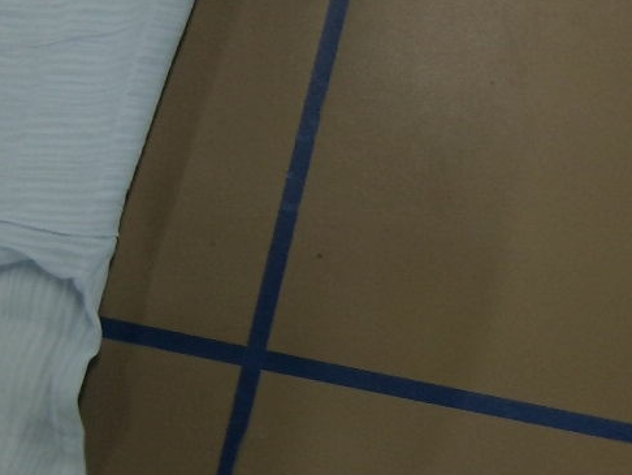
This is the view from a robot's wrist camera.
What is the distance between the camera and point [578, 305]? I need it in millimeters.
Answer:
approximately 304 millimeters
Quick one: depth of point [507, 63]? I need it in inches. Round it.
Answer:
approximately 13 inches
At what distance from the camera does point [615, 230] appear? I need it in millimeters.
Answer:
approximately 308 millimeters
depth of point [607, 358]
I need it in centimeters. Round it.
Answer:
approximately 30 centimeters
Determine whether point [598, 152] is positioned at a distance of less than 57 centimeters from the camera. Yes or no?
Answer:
yes
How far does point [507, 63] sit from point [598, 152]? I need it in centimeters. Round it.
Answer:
approximately 7 centimeters
